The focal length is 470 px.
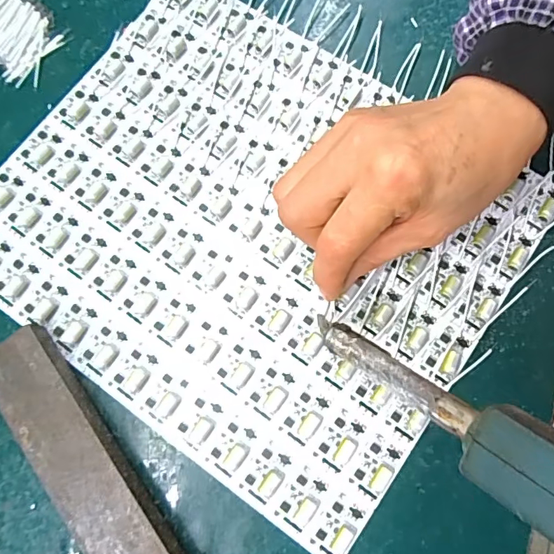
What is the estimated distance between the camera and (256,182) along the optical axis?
0.28 metres

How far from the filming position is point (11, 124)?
0.31 meters

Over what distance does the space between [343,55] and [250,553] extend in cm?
29.1

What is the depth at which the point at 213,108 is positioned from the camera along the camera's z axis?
0.30m

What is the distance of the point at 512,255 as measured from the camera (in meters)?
0.26

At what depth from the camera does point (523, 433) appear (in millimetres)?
147

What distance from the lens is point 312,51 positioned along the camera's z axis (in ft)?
0.98

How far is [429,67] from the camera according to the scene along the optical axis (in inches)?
11.37

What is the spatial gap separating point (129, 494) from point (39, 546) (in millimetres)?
59

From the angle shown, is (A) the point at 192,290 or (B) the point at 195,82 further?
(B) the point at 195,82

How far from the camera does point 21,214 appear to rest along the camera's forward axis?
0.29 meters

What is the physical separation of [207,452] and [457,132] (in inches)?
7.84

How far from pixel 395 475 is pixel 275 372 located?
0.267ft

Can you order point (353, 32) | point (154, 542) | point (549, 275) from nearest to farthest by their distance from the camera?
point (154, 542), point (549, 275), point (353, 32)

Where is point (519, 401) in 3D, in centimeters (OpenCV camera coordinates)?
(13.0, 6.6, 24.3)

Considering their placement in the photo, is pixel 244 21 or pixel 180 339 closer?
pixel 180 339

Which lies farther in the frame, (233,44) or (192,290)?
(233,44)

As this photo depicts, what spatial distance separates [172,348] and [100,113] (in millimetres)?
156

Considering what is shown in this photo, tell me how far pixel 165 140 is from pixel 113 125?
3.4cm

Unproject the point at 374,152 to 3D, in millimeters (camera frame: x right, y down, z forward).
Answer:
(40, -51, 189)

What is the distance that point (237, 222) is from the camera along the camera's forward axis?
0.28m

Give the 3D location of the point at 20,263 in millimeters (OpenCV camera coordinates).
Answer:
(-148, -8, 283)

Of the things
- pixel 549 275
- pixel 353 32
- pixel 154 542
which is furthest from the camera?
pixel 353 32
